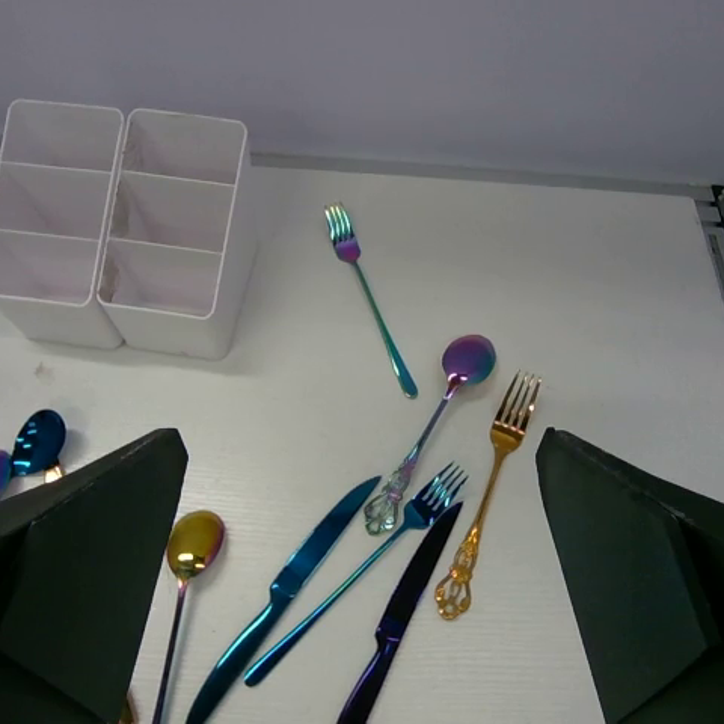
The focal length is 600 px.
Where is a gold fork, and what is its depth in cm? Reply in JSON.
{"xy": [454, 596], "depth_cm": 42.8}
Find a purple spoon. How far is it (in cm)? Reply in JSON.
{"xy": [471, 355], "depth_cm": 50.6}
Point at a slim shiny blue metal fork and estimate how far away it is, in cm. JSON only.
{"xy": [441, 490], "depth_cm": 46.4}
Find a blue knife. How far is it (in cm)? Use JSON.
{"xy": [317, 546], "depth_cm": 44.2}
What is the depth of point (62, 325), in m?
0.486
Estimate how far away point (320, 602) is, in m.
0.424
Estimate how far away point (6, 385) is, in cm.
49.8
